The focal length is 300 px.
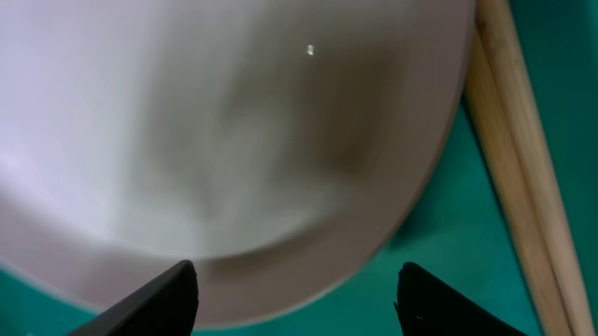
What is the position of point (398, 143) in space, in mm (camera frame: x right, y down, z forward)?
(30, -7, 90)

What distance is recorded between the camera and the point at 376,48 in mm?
83

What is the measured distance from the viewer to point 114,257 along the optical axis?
0.122 meters

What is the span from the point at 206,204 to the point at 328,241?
47mm

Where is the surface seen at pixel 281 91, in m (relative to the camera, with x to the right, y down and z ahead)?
(-0.004, -0.023, 0.092)

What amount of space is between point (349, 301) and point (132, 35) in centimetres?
12.5

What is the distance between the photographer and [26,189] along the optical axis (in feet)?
0.395

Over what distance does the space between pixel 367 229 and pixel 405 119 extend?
0.036 meters

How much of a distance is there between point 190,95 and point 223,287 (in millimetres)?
71

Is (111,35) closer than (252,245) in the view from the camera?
Yes

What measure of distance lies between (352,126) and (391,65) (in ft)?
0.066

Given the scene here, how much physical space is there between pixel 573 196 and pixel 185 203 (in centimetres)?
12.6

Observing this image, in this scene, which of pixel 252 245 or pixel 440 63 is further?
pixel 252 245

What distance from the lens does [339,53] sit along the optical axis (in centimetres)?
8.5

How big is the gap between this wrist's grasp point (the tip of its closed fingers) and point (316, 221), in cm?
2.1

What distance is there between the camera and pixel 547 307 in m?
0.106

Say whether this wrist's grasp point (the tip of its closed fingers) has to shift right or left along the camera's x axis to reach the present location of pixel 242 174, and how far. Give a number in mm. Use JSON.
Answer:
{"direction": "left", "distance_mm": 19}

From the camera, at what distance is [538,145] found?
84 mm

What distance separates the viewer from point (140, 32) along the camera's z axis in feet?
0.306

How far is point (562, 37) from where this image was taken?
0.073 metres

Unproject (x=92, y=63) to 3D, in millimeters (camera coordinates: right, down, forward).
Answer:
(-67, -34, 98)

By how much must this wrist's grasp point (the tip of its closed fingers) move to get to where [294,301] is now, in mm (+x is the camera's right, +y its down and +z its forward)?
(0, 11, 7)

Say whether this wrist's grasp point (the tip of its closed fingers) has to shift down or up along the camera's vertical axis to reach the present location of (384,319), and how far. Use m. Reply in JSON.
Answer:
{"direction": "down", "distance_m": 0.029}

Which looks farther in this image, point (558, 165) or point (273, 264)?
point (273, 264)

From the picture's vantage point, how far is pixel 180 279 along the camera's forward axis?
0.083 metres
